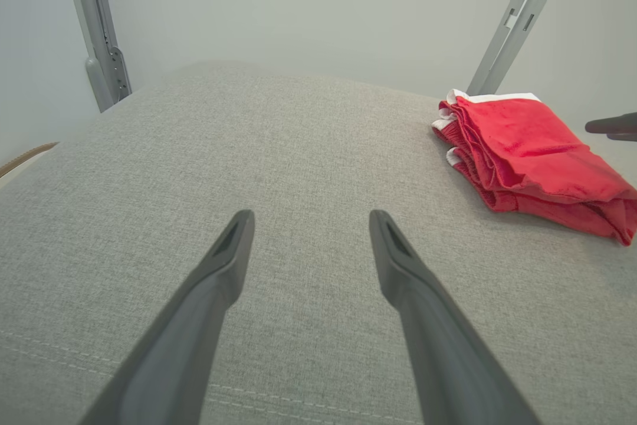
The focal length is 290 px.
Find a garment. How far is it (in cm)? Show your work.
Pixel: (532, 160)
Edges: (450, 93), (603, 237)
Span in the image = √((603 - 450)² + (237 - 93)²) = 210 px
Actual span ≈ 19.7 cm
Depth = focal length · actual span / span in the image = 290 · 19.7 / 210 = 27.2 cm
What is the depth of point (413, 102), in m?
0.427
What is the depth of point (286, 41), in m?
0.727
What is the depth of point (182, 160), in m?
0.257
